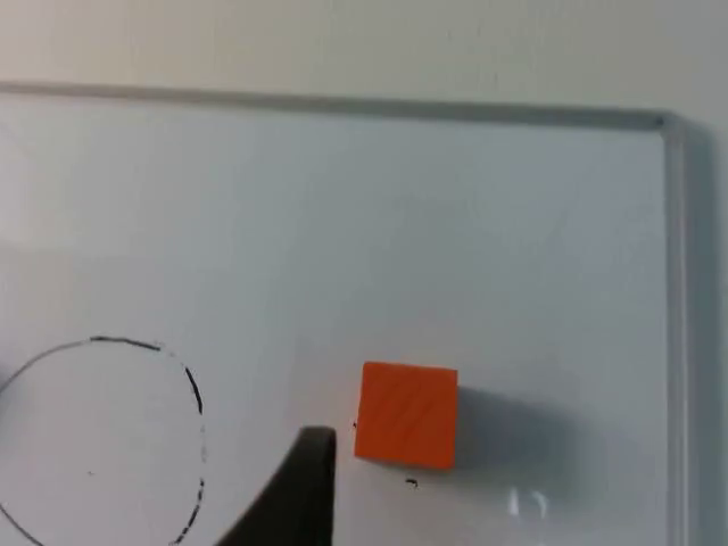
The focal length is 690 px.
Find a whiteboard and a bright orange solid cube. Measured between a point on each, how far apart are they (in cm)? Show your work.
Whiteboard: at (279, 247), depth ~ 42.9 cm
Bright orange solid cube: at (407, 404), depth ~ 33.5 cm
Gap in the image plane ~ 11.0 cm
Depth gap = 42.9 - 33.5 = 9.4 cm
Distance = sqrt(gap in the image plane**2 + depth gap**2) = sqrt(11.0**2 + 9.4**2) = 14.5 cm
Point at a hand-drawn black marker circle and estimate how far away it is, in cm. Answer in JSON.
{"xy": [145, 346], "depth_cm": 41.9}
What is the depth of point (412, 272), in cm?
41.3
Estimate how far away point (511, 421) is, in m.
0.382
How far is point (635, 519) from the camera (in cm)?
36.1
